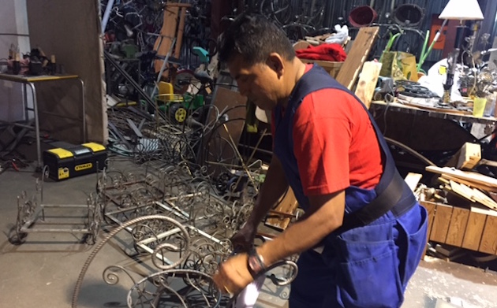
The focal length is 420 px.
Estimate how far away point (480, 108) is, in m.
2.898
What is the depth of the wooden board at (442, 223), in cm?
264.3
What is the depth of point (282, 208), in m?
2.980
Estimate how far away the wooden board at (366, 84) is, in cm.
313.3
